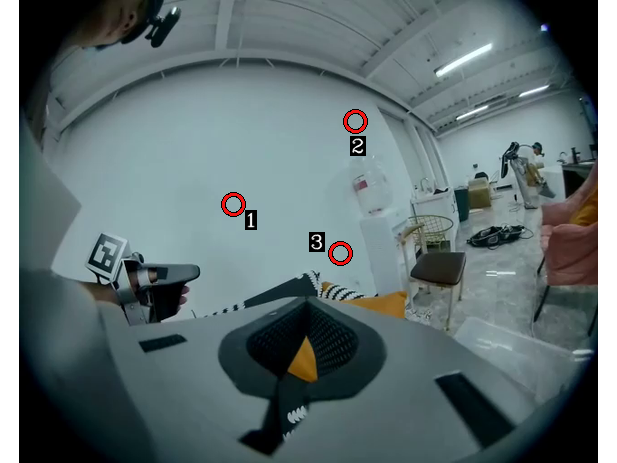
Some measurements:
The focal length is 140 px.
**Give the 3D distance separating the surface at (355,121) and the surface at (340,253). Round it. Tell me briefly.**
Somewhere around 1.50 m.

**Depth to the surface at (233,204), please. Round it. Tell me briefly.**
0.77 m, roughly.

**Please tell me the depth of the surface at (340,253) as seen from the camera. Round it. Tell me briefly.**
I'd estimate 1.04 m.

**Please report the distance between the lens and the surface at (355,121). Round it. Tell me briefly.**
That's 1.31 m.

